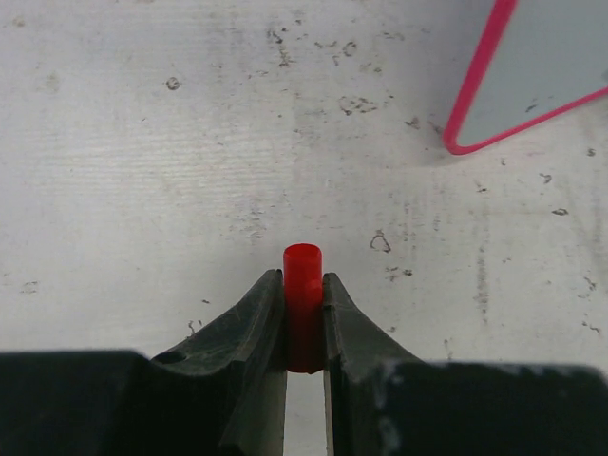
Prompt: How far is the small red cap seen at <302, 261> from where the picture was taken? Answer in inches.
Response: ~4.4 inches

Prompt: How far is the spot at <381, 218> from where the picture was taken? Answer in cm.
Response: ~23.7 centimetres

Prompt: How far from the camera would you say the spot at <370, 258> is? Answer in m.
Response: ~0.237 metres

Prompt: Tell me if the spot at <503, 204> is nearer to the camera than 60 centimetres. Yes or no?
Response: yes

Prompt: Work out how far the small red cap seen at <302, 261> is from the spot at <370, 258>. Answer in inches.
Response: ~5.2 inches

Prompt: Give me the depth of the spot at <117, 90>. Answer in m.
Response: ~0.215 metres

